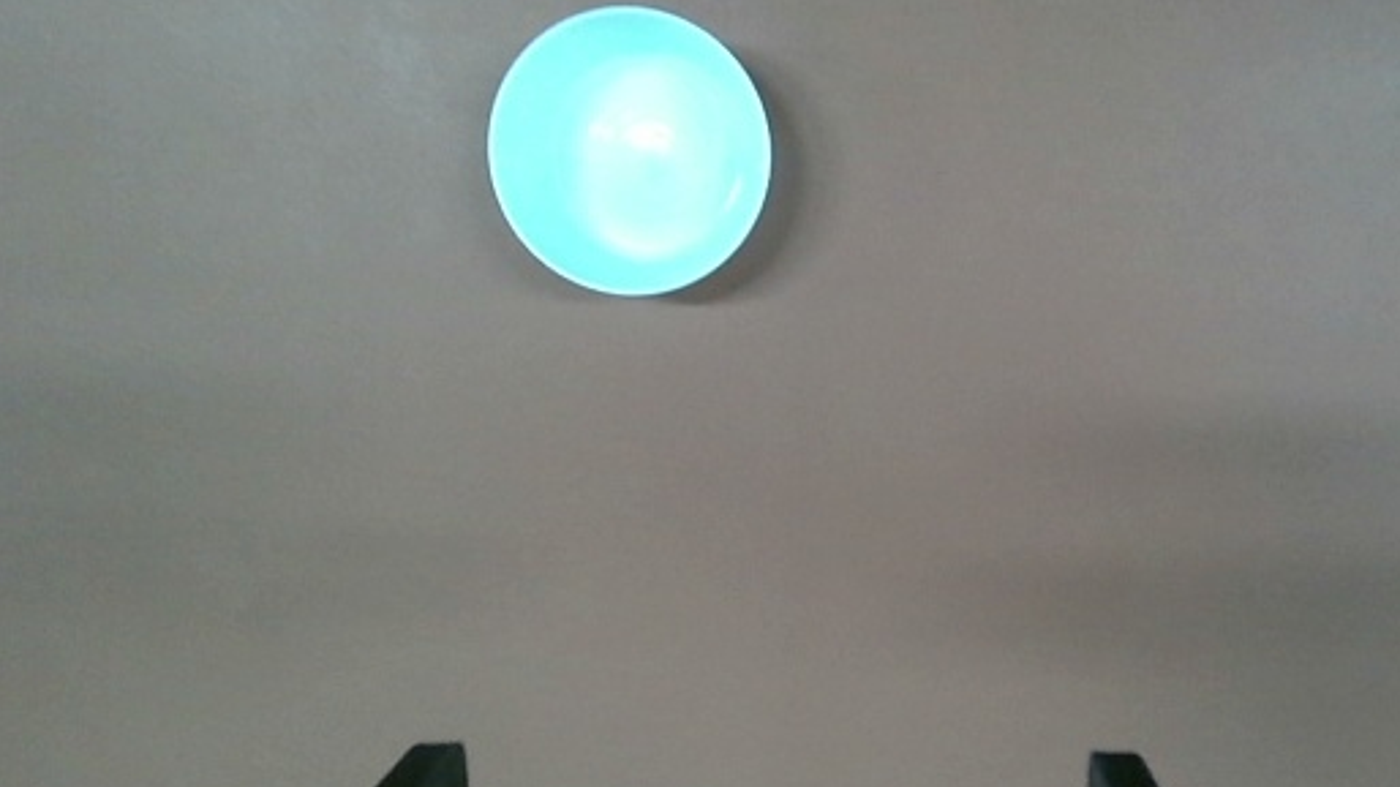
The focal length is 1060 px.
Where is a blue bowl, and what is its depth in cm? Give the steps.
Location: (630, 151)
Edge pixels: (630, 6), (630, 295)
Apparent size = 295 - 6 = 289 px
Actual size ≈ 12.2 cm
Distance = focal length × actual size / apparent size = 1060 × 12.2 / 289 = 44.7 cm
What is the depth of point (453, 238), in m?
0.496
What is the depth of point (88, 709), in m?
0.536
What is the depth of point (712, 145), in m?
0.483
